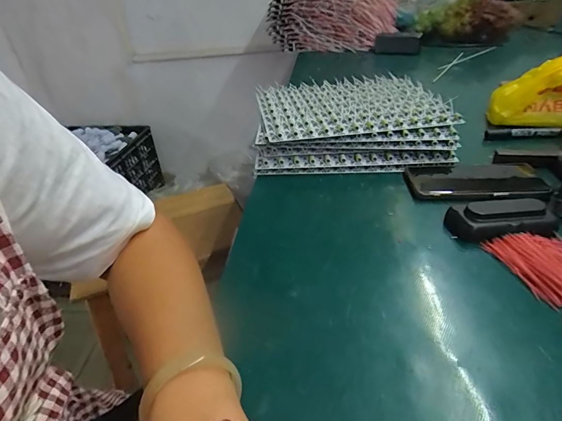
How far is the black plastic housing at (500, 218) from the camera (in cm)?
39.5
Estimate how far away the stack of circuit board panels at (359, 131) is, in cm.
64.0
